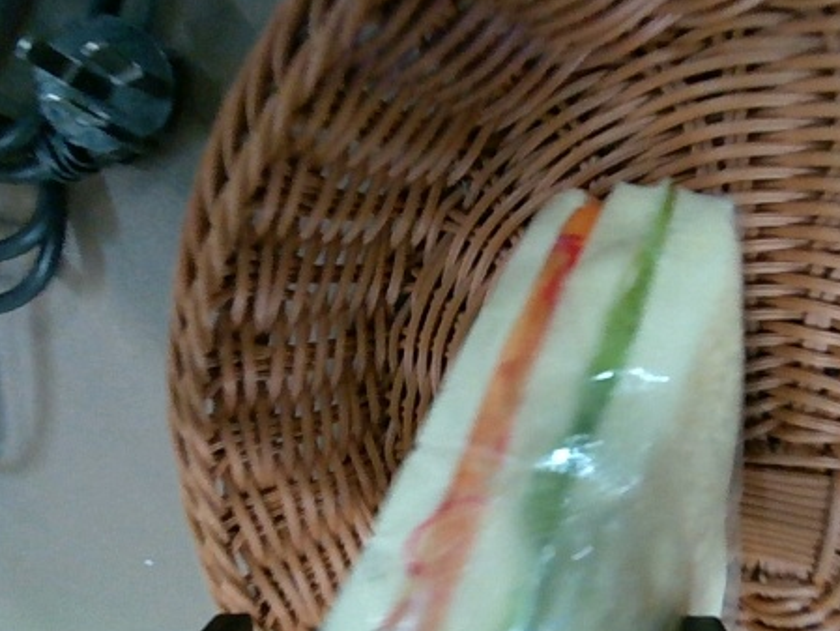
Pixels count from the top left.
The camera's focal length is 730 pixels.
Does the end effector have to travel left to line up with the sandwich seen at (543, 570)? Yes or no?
No

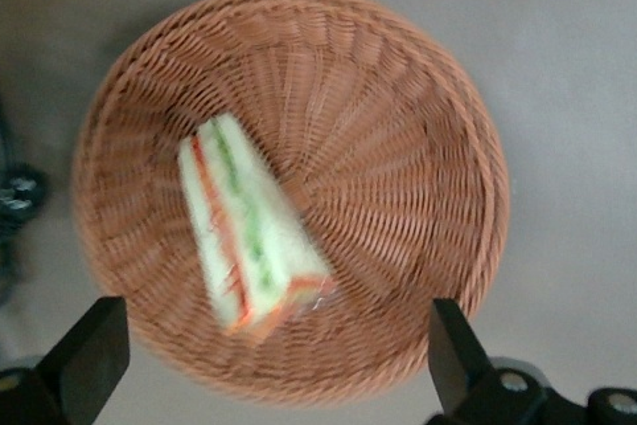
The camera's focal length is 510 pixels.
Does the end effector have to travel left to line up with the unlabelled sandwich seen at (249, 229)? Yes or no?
Yes

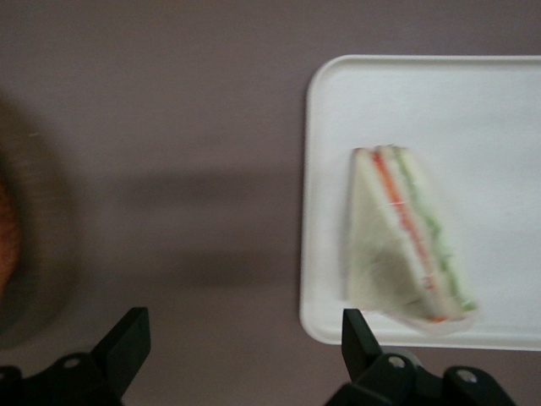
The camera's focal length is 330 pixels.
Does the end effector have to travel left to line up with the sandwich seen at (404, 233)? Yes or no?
No

